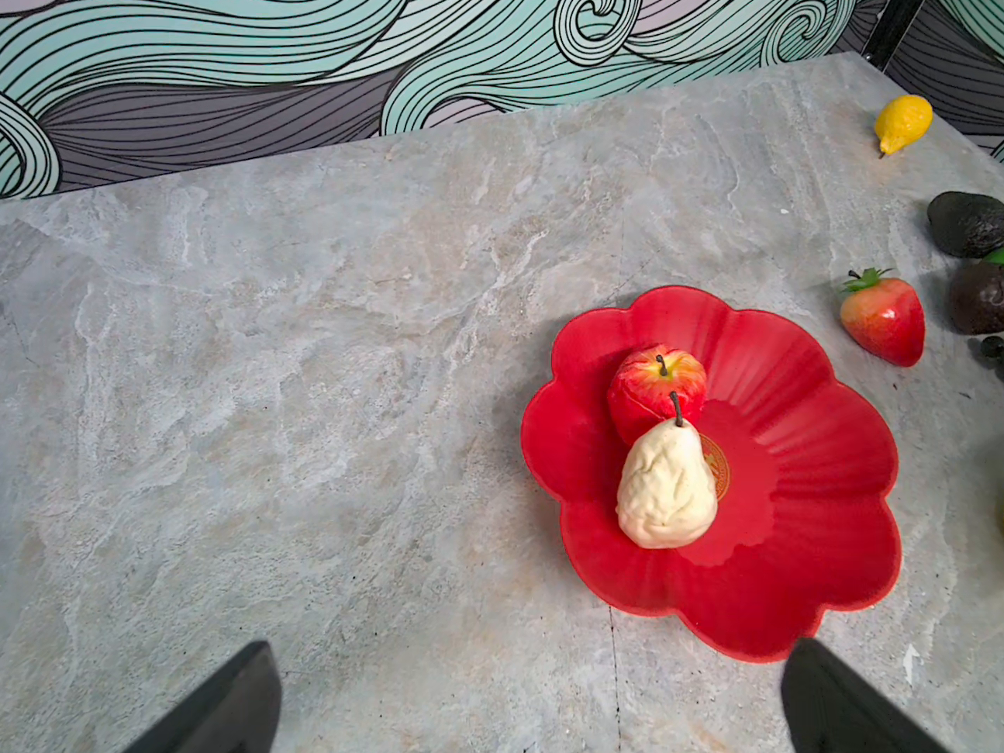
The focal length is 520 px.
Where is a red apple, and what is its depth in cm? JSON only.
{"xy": [657, 372], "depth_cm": 36.2}
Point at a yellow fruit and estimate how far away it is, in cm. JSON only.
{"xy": [905, 120], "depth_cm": 60.9}
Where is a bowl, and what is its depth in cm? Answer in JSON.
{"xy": [797, 553], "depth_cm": 35.1}
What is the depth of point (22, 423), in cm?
39.5
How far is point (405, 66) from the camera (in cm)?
59.3
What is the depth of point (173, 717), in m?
0.073
